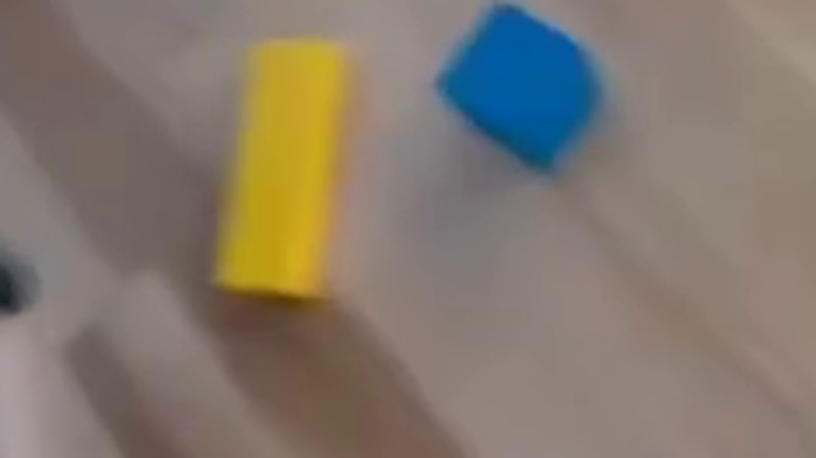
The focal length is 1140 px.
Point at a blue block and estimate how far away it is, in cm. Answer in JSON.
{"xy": [520, 85], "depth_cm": 29.9}
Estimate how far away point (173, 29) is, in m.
0.368
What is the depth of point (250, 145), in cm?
33.8
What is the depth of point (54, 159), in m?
0.375
